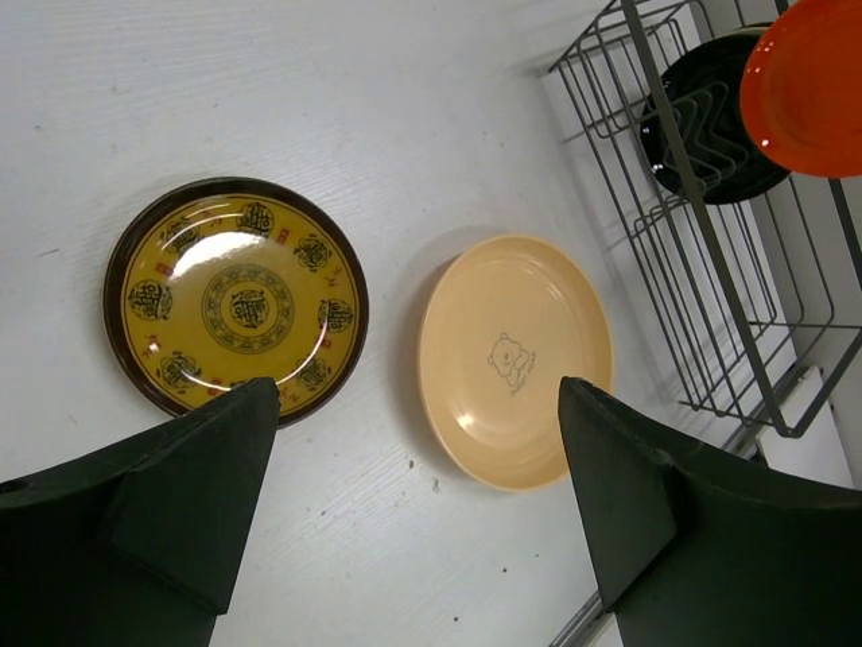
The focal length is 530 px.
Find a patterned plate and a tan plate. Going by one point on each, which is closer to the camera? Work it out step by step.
Patterned plate: at (235, 282), depth ≈ 31.7 cm
Tan plate: at (516, 322), depth ≈ 43.3 cm
Compare the depths: 31.7 < 43.3
Closer: patterned plate
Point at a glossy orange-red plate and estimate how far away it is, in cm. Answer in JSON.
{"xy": [800, 97], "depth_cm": 42.9}
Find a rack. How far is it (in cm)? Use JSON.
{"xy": [717, 268], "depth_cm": 42.7}
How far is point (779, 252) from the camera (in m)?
0.680
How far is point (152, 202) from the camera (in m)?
0.282
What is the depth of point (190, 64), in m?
0.312
